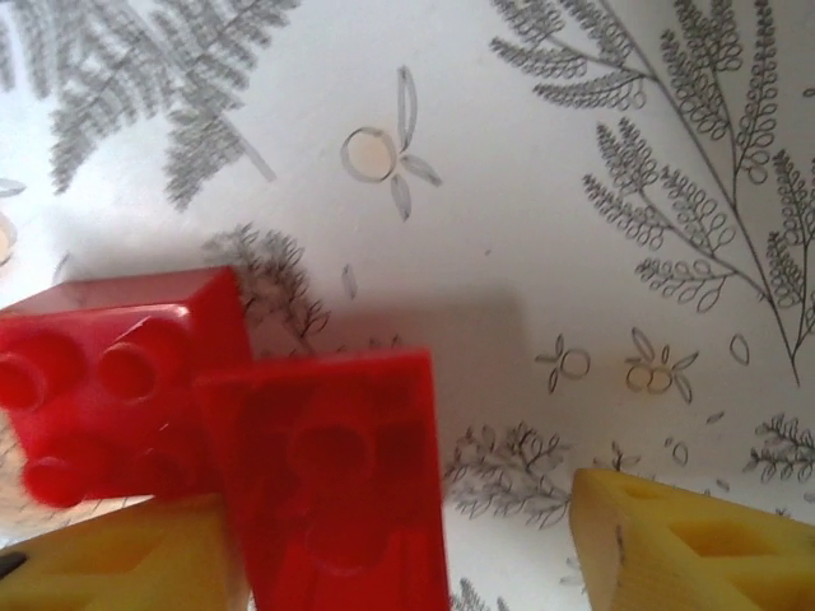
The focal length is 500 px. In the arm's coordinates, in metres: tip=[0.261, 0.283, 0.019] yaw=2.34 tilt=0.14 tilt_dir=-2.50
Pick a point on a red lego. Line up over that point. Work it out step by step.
Red lego: pixel (324, 442)
Going straight down, the gripper lands at: (417, 494)
Offset right in the picture ≈ -0.012 m
Offset up in the picture ≈ 0.025 m
Picture right, in the arm's axes = (cos(yaw), sin(yaw)) = (cos(2.34), sin(2.34)) = (-0.696, 0.718)
Picture up, in the arm's axes = (-sin(yaw), cos(yaw)) = (-0.718, -0.696)
Move = offset right · picture right + offset up · picture up = -0.012 · (-0.696, 0.718) + 0.025 · (-0.718, -0.696) = (-0.010, -0.026) m
Goal = tip + move = (0.261, 0.283) + (-0.010, -0.026) = (0.251, 0.257) m
Length of the move = √((-0.010)² + (-0.026)²) = 0.028 m
Lined up before the move (within 0.02 m)? 0.028 ≥ 0.02, so no
